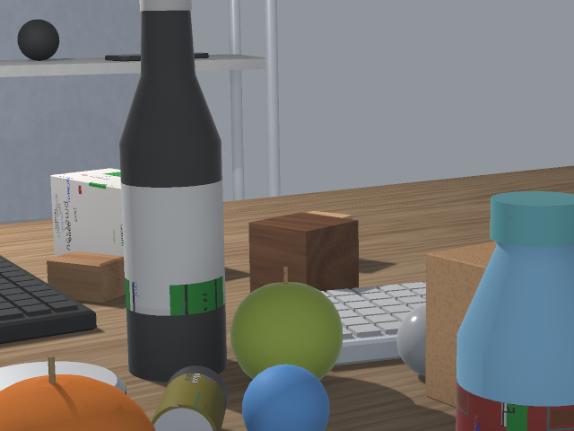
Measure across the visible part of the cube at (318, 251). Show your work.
Actual size ≈ 8.1 cm
Edges: (250, 252), (358, 251)
Apparent size = √((358 − 250)² + (252 − 251)²) = 108 px
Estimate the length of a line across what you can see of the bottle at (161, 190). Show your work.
Actual size ≈ 5.8 cm
Edges: (121, 192), (222, 188)
Apparent size = √((222 − 121)² + (192 − 188)²) = 101 px
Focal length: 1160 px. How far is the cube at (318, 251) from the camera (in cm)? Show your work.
Depth = focal length × actual size ÷ apparent size = 1160 × 8.1 ÷ 108 = 87.0 cm
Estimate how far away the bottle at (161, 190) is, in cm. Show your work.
Depth = focal length × actual size ÷ apparent size = 1160 × 5.8 ÷ 101 = 66.6 cm
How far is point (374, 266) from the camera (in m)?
0.98
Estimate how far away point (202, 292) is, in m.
0.68
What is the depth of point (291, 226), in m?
0.85
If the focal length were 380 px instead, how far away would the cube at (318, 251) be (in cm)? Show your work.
Depth = focal length × actual size ÷ apparent size = 380 × 8.1 ÷ 108 = 28.5 cm
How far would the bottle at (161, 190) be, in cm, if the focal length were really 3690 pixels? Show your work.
Depth = focal length × actual size ÷ apparent size = 3690 × 5.8 ÷ 101 = 211.9 cm
